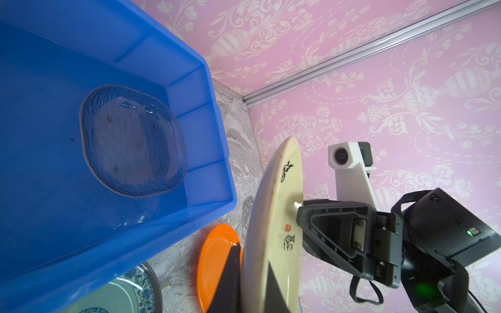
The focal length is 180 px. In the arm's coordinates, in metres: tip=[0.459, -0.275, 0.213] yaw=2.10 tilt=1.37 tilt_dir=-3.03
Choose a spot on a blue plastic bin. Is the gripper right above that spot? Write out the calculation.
Blue plastic bin: at (79, 233)
Spot straight below the gripper: (132, 264)
Error right in the picture: about -0.007 m
Error up in the picture: about 0.030 m
Picture right, in the arm's axes = (cos(yaw), sin(yaw)) = (cos(2.10), sin(2.10)) = (-0.505, 0.863)
Picture up, in the arm's axes = (-sin(yaw), cos(yaw)) = (-0.863, -0.505)
Move = error right * picture right + error up * picture up = -0.007 * (-0.505, 0.863) + 0.030 * (-0.863, -0.505) = (-0.022, -0.021) m
Target = tip + move = (0.459, -0.275) + (-0.022, -0.021) = (0.437, -0.296) m
Length of the move = sqrt((-0.022)^2 + (-0.021)^2) = 0.030 m
Lined up (within 0.02 m)? 0.030 >= 0.02, so no
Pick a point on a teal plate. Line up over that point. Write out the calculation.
Teal plate: at (131, 294)
Spot straight below the gripper: (132, 264)
Error right in the picture: about 0.070 m
Error up in the picture: about -0.017 m
Picture right, in the arm's axes = (cos(yaw), sin(yaw)) = (cos(2.10), sin(2.10)) = (-0.505, 0.863)
Picture up, in the arm's axes = (-sin(yaw), cos(yaw)) = (-0.863, -0.505)
Move = error right * picture right + error up * picture up = 0.070 * (-0.505, 0.863) + (-0.017) * (-0.863, -0.505) = (-0.021, 0.069) m
Target = tip + move = (0.459, -0.275) + (-0.021, 0.069) = (0.438, -0.206) m
Length of the move = sqrt((-0.021)^2 + 0.069^2) = 0.072 m
Lined up before the move (within 0.02 m)? 0.072 >= 0.02, so no
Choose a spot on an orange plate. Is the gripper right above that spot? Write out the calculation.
Orange plate: at (221, 239)
Spot straight below the gripper: (132, 264)
Error right in the picture: about 0.230 m
Error up in the picture: about 0.068 m
Picture right, in the arm's axes = (cos(yaw), sin(yaw)) = (cos(2.10), sin(2.10)) = (-0.505, 0.863)
Picture up, in the arm's axes = (-sin(yaw), cos(yaw)) = (-0.863, -0.505)
Move = error right * picture right + error up * picture up = 0.230 * (-0.505, 0.863) + 0.068 * (-0.863, -0.505) = (-0.175, 0.164) m
Target = tip + move = (0.459, -0.275) + (-0.175, 0.164) = (0.284, -0.111) m
Length of the move = sqrt((-0.175)^2 + 0.164^2) = 0.240 m
Lined up (within 0.02 m)? 0.240 >= 0.02, so no
